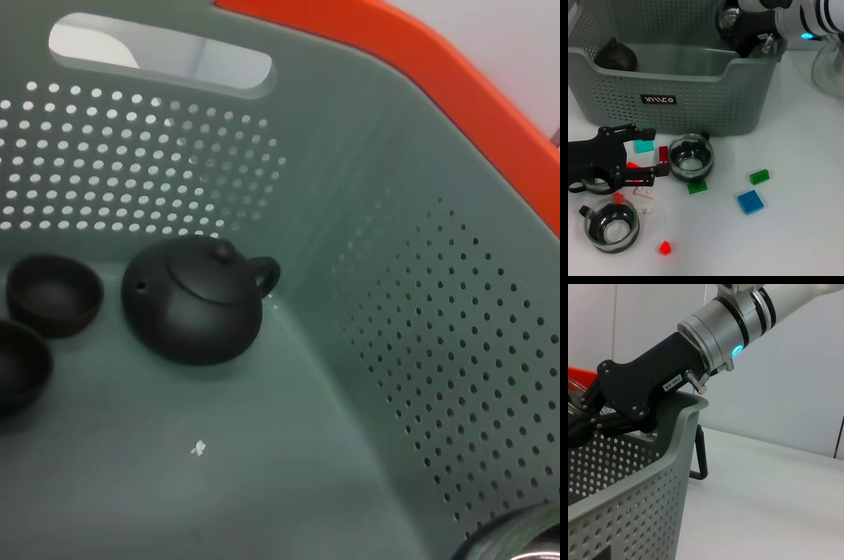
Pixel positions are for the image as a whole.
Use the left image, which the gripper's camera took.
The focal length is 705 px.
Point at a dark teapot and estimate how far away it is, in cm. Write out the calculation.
Location: (196, 300)
Edges: (123, 273), (261, 323)
Apparent size = sqrt((261 - 123)^2 + (323 - 273)^2) = 147 px
Real size ≈ 8.1 cm
Depth = focal length * real size / apparent size = 705 * 8.1 / 147 = 38.8 cm
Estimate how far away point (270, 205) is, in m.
0.430
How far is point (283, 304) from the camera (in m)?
0.469
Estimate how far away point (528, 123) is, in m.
0.325
